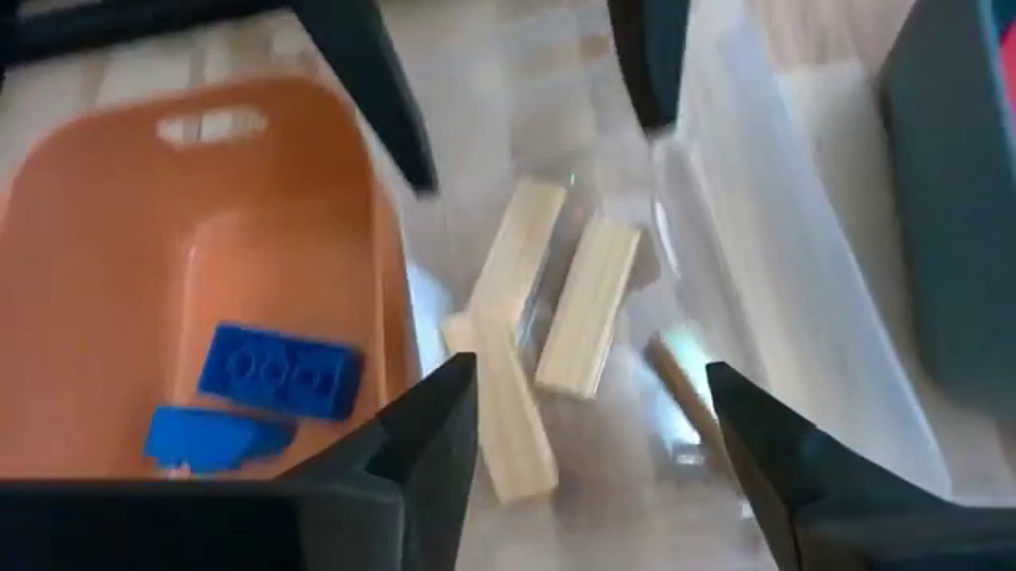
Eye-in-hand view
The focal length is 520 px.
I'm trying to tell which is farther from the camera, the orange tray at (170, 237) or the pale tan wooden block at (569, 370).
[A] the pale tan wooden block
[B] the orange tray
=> [B] the orange tray
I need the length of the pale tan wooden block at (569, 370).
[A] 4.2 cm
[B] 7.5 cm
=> [B] 7.5 cm
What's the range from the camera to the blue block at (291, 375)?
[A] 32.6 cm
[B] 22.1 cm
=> [B] 22.1 cm
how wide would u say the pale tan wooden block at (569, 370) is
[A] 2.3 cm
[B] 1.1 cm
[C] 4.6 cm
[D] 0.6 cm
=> [A] 2.3 cm
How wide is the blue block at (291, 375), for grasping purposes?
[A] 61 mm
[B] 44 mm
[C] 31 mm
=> [C] 31 mm
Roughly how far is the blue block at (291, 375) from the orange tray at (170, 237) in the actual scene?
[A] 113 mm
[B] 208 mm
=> [A] 113 mm
